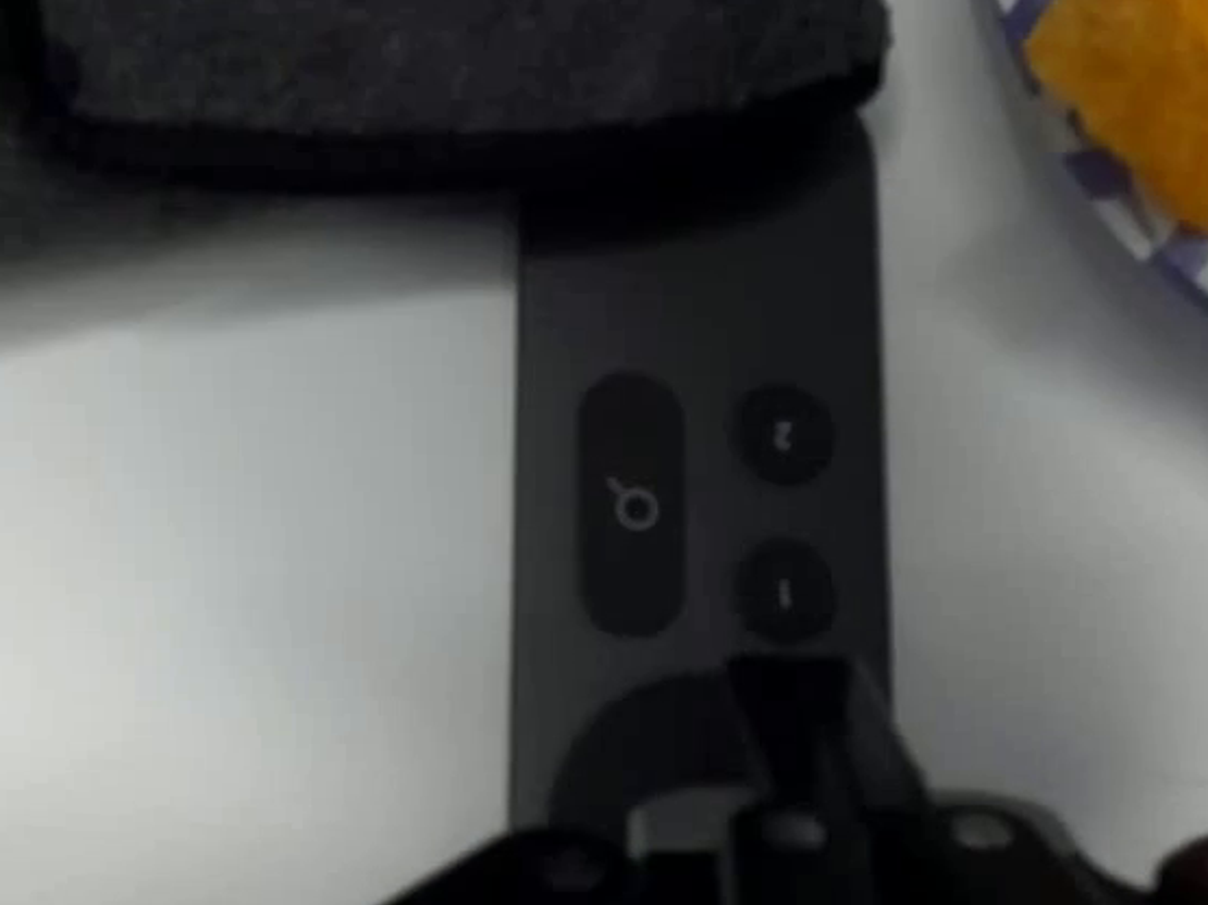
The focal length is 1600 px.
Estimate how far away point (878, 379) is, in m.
0.199
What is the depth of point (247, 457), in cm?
18.7
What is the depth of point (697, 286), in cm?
19.6
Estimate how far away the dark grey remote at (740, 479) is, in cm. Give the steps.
True size ≈ 4.6 cm
Edges: (515, 476), (887, 482)
Size in pixels = √((887 - 515)² + (482 - 476)²) = 372 px
Depth = focal length × true size / size in pixels = 1600 × 4.6 / 372 = 19.8 cm
